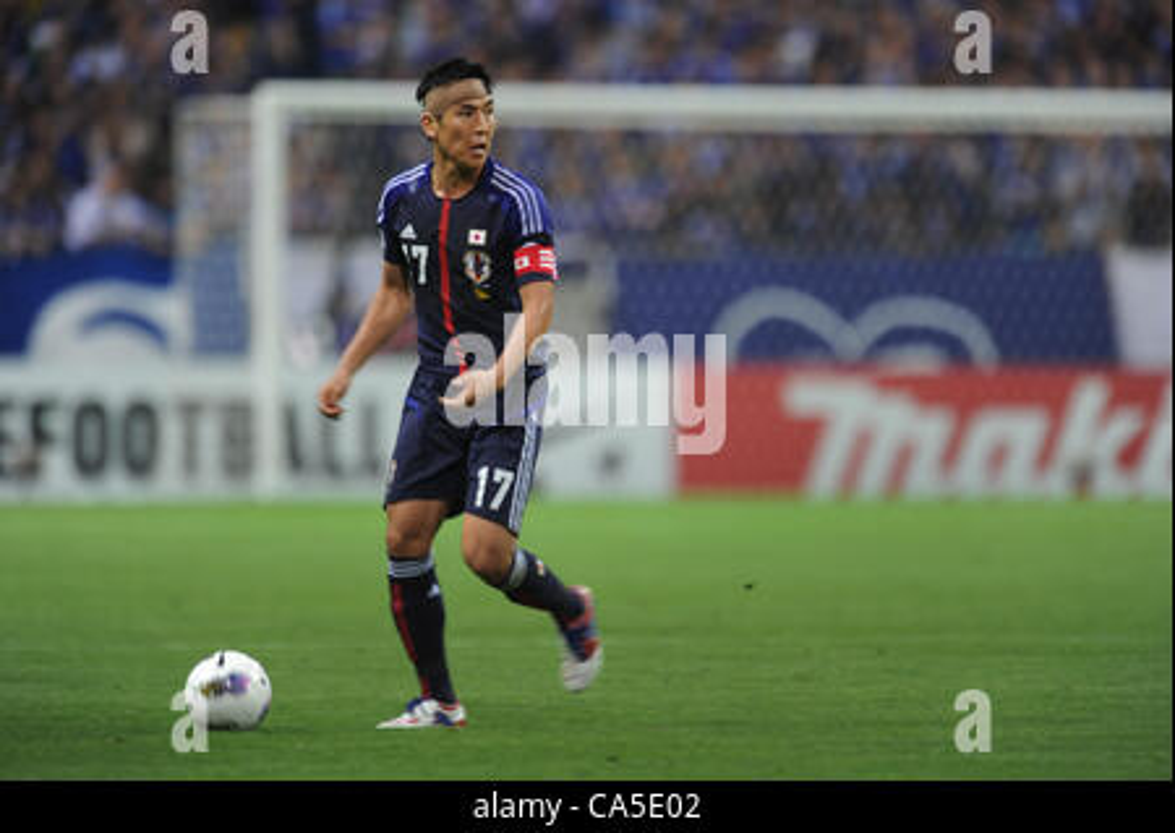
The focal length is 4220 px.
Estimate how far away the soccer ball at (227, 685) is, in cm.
1240.2
